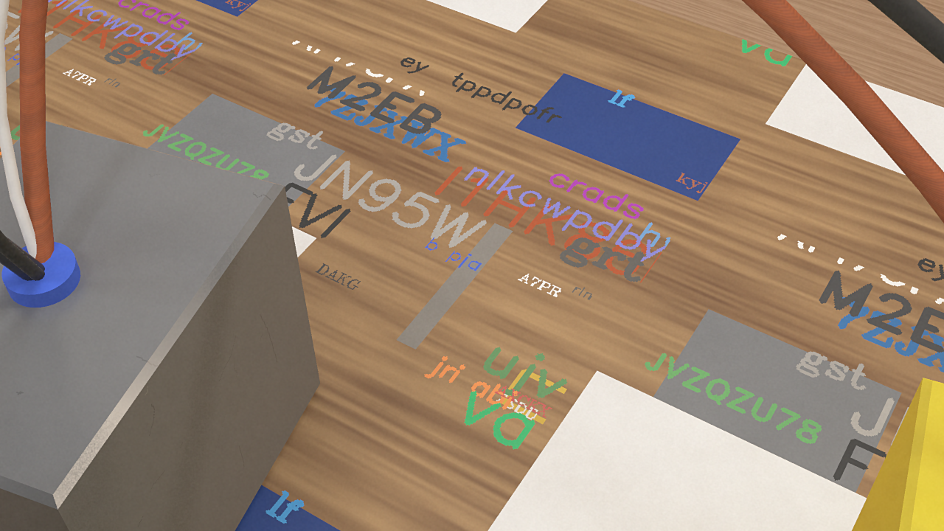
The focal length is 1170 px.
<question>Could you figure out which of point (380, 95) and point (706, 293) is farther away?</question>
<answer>point (380, 95)</answer>
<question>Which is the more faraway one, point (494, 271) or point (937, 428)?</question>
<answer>point (494, 271)</answer>
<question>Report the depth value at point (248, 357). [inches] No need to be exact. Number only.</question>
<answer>13</answer>
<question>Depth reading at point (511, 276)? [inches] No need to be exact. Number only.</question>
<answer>17</answer>
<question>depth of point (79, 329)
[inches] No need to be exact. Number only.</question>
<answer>11</answer>
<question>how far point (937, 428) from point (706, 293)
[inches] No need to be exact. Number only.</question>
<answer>6</answer>
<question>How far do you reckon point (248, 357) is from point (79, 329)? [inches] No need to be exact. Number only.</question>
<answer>2</answer>
